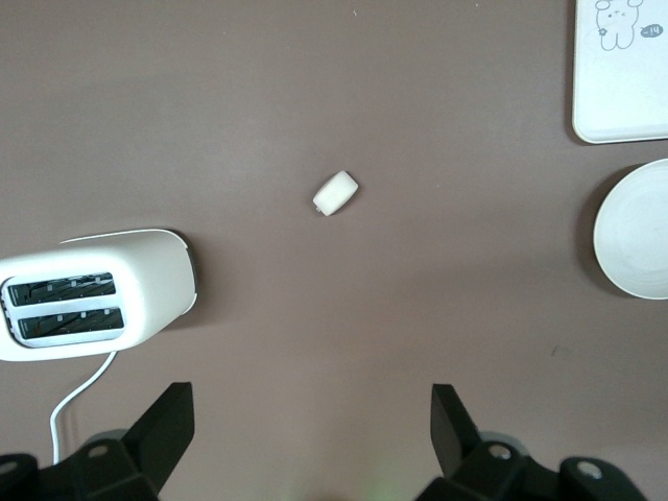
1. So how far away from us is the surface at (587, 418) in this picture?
0.64m.
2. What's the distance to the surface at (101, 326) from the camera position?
0.49m.
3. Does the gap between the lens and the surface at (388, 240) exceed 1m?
Nope.
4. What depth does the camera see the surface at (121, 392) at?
0.66m.
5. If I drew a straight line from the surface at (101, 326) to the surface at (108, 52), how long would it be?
0.38m.
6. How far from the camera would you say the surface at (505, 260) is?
0.60m.
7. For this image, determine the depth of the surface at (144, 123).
0.58m.
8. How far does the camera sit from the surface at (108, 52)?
0.56m.
